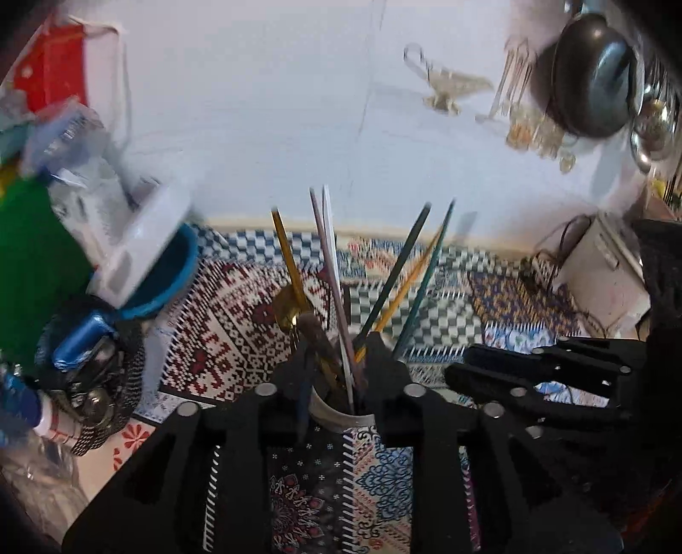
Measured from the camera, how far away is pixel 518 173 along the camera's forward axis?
33.6cm

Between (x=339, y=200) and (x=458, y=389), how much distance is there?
31.3 centimetres

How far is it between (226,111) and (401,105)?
219 mm

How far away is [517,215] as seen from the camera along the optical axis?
1.323 feet

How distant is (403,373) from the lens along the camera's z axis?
0.088 meters

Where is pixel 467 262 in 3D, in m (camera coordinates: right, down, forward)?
(0.225, -0.022, 0.432)

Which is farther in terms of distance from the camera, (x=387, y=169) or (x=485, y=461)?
(x=387, y=169)

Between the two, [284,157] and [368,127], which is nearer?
[368,127]

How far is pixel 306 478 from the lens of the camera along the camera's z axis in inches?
8.15

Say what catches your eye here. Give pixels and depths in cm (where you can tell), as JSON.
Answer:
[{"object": "dark pan", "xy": [593, 77]}, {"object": "blue bowl", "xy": [171, 273], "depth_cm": 32.5}]

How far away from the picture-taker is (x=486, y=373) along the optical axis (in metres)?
0.125

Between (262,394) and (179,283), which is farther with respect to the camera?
(179,283)

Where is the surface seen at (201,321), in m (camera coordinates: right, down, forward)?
(-0.185, 0.062, 0.308)

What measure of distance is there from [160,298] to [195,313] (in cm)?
6.3

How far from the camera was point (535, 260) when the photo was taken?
41.0 centimetres

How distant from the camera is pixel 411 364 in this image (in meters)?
0.311

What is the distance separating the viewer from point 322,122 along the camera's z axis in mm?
287

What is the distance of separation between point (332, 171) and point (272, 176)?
8.5cm
